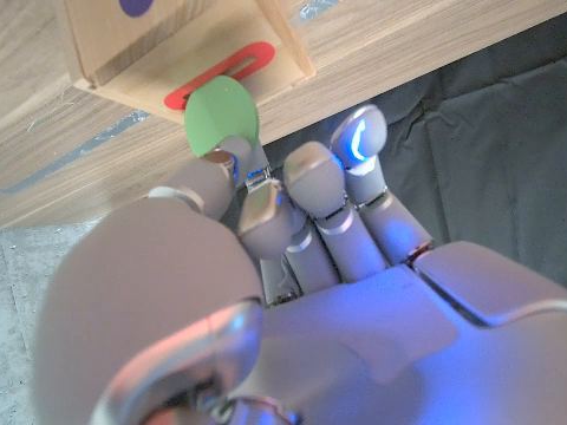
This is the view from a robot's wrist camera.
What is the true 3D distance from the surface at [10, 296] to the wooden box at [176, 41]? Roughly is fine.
74 centimeters
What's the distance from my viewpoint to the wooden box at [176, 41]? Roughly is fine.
11 centimeters
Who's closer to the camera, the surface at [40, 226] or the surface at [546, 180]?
the surface at [546, 180]
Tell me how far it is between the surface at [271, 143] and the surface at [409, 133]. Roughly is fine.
26 centimeters
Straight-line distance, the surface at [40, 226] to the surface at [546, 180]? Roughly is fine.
103 centimeters
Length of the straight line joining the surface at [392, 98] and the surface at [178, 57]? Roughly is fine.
45 centimeters
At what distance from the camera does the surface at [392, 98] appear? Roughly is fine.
47 centimeters
